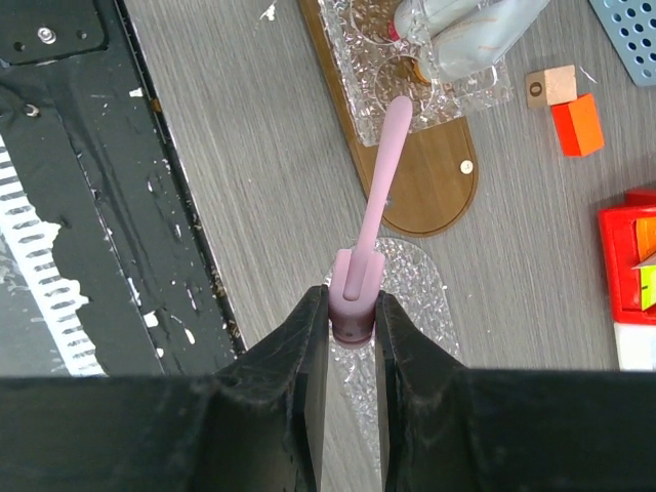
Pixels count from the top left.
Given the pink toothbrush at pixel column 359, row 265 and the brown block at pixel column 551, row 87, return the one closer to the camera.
The pink toothbrush
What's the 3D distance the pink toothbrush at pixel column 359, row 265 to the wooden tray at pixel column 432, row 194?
~24.7 cm
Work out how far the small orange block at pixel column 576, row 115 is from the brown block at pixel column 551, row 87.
~3.8 cm
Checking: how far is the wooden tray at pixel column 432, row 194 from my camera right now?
~37.4 cm
